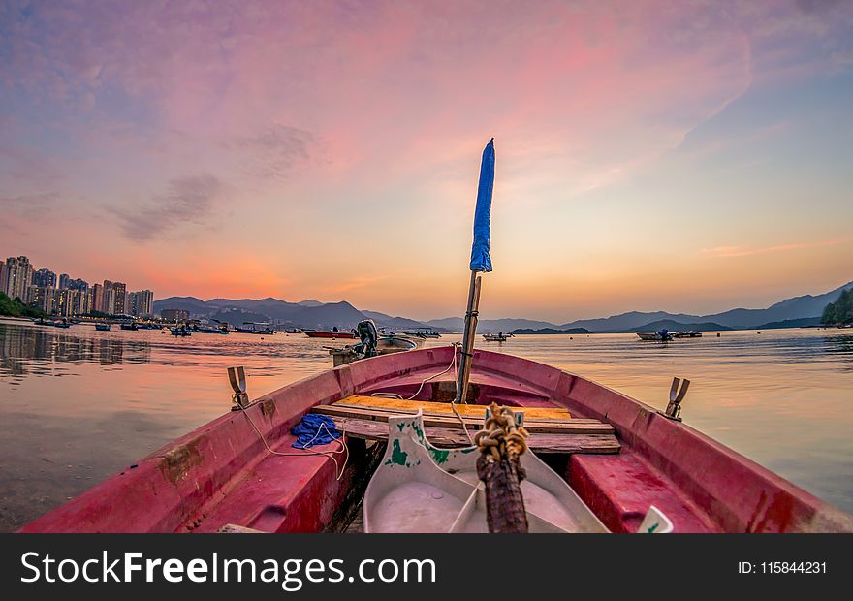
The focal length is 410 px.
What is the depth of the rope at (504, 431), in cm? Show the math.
Opposite edges: (495, 402), (495, 460)
True size: about 30.0 cm
Size in the image = 460 - 402 = 58 px
Depth = focal length * true size / size in the image = 410 * 30.0 / 58 = 212.1 cm
